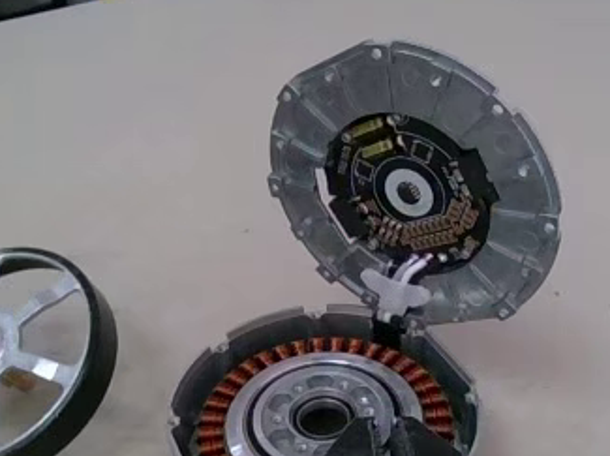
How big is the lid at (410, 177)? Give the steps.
True size ≈ 8.8 cm
Edge pixels: (342, 52), (486, 316)
Apparent size = √((486 - 342)² + (316 - 52)²) = 301 px
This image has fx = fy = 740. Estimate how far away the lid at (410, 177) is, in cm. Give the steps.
Depth = focal length · true size / apparent size = 740 · 8.8 / 301 = 21.6 cm
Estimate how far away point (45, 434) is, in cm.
23.8
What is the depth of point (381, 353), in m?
0.245
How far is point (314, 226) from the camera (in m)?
0.244
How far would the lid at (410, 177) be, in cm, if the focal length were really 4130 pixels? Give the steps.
Depth = focal length · true size / apparent size = 4130 · 8.8 / 301 = 120.7 cm
